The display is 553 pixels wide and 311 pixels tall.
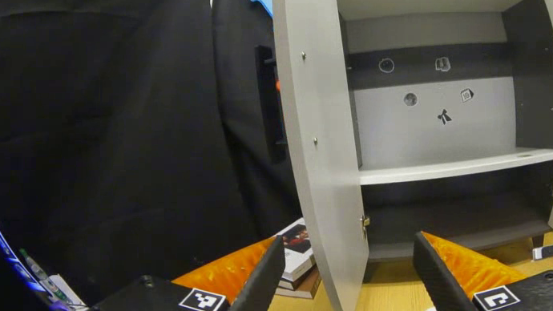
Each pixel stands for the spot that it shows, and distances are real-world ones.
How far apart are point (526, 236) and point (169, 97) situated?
3.775ft

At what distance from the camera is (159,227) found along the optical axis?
31.59 inches

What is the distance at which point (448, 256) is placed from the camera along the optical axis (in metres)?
0.103

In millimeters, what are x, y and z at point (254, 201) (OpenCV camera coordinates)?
(-111, 242, 1181)

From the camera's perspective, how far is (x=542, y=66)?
304mm

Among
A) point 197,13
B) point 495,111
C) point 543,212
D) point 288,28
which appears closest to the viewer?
point 288,28

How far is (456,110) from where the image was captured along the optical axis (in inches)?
22.00

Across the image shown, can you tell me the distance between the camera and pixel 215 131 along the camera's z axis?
104.8cm

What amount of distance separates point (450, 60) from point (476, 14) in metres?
0.199

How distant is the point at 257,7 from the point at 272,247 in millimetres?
1150

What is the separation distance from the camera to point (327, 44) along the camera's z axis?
1.080 feet

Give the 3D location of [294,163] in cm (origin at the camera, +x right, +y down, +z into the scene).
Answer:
(1.7, 0.8, 25.0)

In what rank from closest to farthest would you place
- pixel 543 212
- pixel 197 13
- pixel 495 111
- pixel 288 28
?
pixel 288 28 → pixel 543 212 → pixel 495 111 → pixel 197 13

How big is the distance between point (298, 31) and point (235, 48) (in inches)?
35.73

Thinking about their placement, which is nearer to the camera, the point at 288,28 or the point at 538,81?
the point at 288,28

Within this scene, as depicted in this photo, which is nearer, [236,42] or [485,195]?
[485,195]

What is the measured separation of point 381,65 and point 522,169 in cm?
53.9

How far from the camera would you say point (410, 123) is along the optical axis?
0.622 m

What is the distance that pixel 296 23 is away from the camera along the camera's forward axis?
0.231 m

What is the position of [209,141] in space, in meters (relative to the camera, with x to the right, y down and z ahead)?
(-0.275, -0.057, 1.017)

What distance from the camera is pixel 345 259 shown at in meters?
0.342

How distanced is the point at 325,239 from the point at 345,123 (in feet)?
0.726
